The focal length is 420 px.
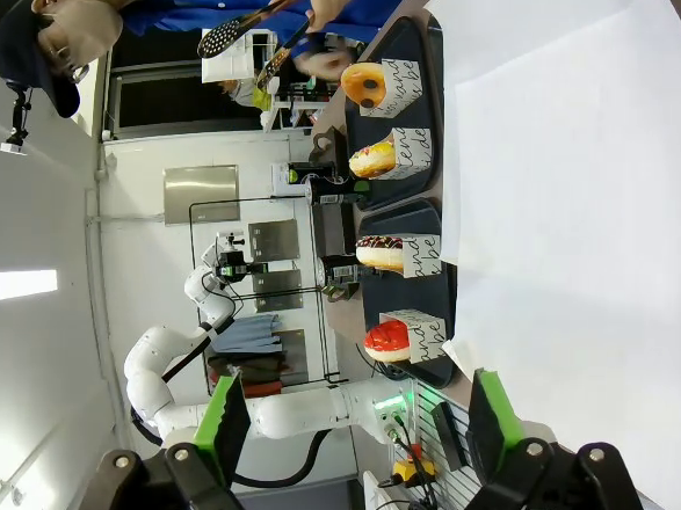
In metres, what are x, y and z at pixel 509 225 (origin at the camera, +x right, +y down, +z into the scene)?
(0.159, -0.028, 0.372)

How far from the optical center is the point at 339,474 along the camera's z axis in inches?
178.30

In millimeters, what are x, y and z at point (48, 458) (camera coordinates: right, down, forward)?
(-2258, 1546, 2392)

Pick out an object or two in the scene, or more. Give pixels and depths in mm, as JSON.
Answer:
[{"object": "white paper", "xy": [579, 209], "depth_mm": 290}]

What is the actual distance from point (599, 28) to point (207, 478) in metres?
0.352

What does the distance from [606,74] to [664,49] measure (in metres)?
0.056

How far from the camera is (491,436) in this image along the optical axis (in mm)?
105

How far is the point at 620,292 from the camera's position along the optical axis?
255mm

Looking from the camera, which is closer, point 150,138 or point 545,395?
point 545,395

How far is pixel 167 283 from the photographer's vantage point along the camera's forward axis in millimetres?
4265

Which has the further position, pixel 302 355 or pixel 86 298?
pixel 302 355

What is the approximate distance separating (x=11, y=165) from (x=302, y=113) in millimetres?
2410

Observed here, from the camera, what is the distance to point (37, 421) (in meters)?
2.394

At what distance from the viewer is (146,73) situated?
4241 mm

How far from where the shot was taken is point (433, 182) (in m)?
0.543

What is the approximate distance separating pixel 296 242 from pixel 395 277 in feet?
12.834

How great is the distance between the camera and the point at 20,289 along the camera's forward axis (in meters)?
2.472

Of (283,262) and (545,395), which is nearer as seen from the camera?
(545,395)
